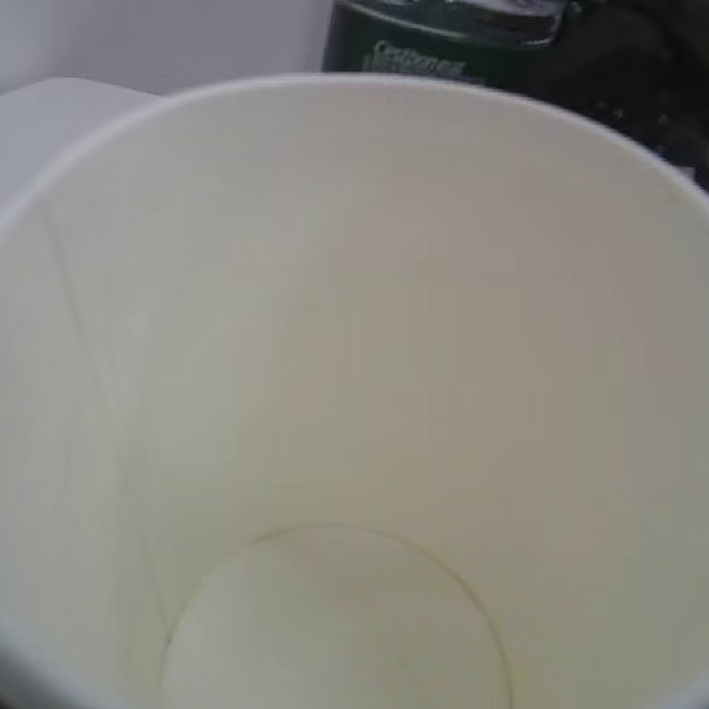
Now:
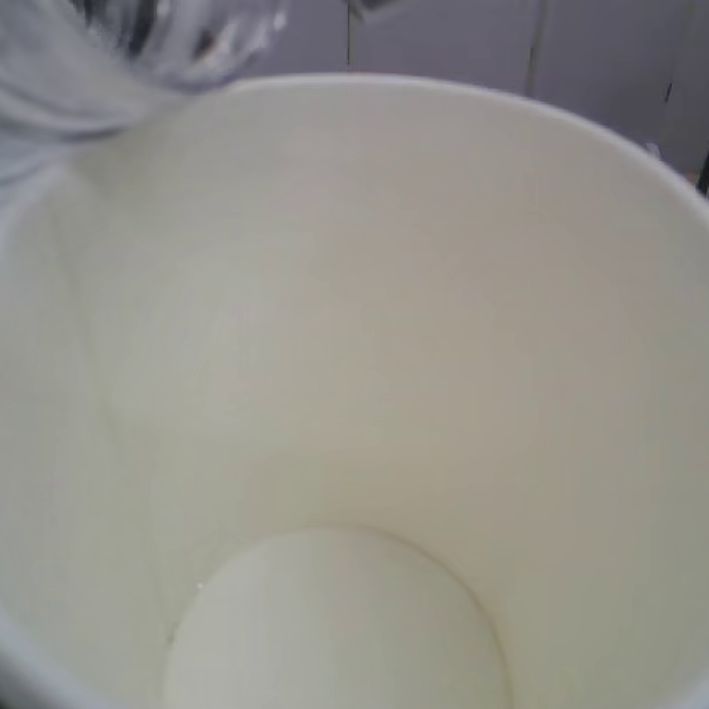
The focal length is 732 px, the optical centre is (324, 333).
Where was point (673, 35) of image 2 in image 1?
out of view
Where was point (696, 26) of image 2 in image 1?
out of view
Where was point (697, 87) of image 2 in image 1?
out of view
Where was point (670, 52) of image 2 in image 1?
out of view
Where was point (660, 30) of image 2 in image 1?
out of view
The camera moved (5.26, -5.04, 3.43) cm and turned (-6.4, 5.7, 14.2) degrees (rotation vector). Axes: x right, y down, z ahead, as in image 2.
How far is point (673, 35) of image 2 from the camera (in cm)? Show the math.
Match in image 1: out of view, so can't triangulate
Estimated depth ≈ 168.0 cm
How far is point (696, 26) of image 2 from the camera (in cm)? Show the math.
Match in image 1: out of view, so can't triangulate
Estimated depth ≈ 166.4 cm
